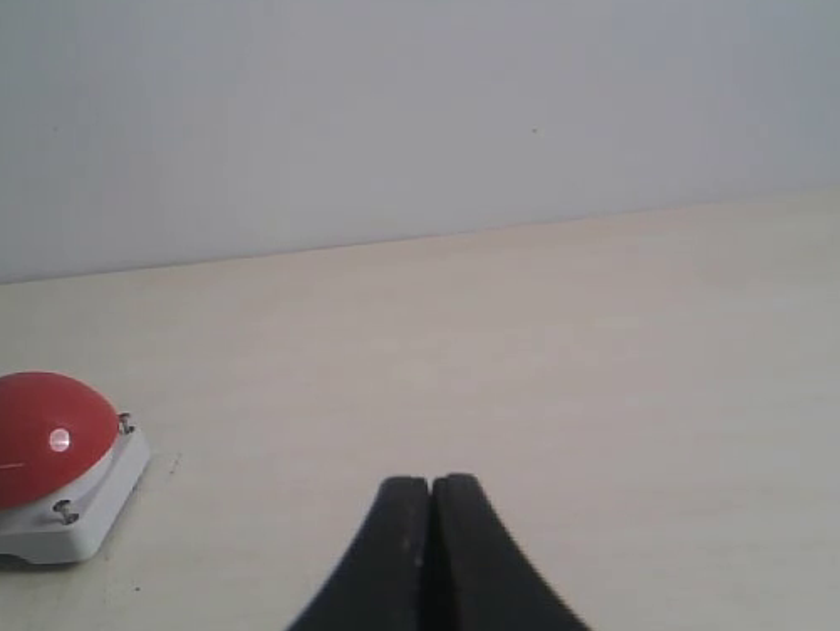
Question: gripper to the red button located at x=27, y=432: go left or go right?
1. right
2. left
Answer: 2. left

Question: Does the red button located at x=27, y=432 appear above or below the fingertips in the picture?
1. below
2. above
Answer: 2. above

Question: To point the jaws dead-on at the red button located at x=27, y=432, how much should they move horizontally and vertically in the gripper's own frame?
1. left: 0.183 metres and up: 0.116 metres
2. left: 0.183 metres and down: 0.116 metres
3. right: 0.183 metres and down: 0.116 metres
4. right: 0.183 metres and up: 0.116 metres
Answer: 2. left: 0.183 metres and down: 0.116 metres

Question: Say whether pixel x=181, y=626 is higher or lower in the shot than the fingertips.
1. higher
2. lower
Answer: 2. lower

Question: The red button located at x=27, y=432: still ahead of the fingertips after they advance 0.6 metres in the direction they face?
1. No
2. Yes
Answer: 1. No

